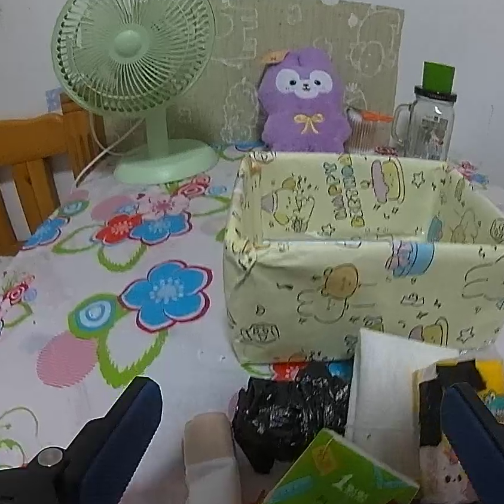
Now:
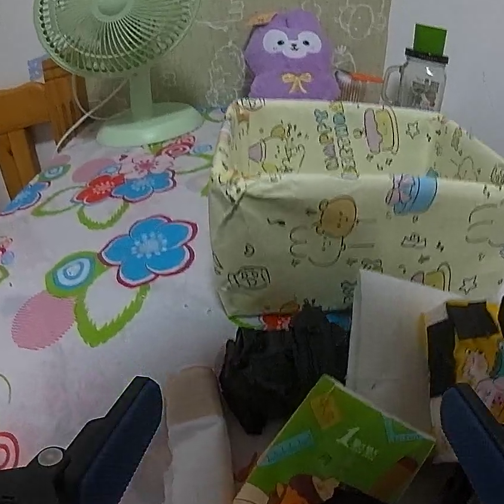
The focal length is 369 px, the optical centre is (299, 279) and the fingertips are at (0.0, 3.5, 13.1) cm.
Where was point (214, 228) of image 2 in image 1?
[228, 286]
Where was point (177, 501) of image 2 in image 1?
out of view
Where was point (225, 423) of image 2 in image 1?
[236, 464]
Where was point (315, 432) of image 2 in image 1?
[314, 478]
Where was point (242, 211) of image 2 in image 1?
[253, 277]
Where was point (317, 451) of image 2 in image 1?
[316, 494]
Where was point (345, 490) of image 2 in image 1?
out of view
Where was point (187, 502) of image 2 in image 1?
out of view
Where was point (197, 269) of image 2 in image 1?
[212, 317]
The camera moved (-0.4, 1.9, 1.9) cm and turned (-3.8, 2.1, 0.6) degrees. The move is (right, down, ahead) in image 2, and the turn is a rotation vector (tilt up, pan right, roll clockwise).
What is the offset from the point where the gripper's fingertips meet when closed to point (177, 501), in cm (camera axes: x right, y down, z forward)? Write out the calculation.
Same point in image 1: out of view, so can't triangulate
Depth by eye: about 13.1 cm
Right of the camera: about -5.2 cm
Down from the camera: about 9.5 cm
Offset = (right, down, depth) - fingertips = (-5.2, 9.5, 13.1) - (0.0, 3.5, 13.1) = (-5.2, 6.0, 0.0) cm
Is that point where the fingertips would close? no
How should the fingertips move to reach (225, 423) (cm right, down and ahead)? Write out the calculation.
Same point in image 1: (236, 464)
Lens distortion: too large to triangulate
Depth by eye: about 16.4 cm
Right of the camera: about -3.5 cm
Down from the camera: about 6.9 cm
Offset = (right, down, depth) - fingertips = (-3.5, 6.9, 16.4) - (0.0, 3.5, 13.1) = (-3.5, 3.4, 3.3) cm
Is that point where the fingertips would close? no
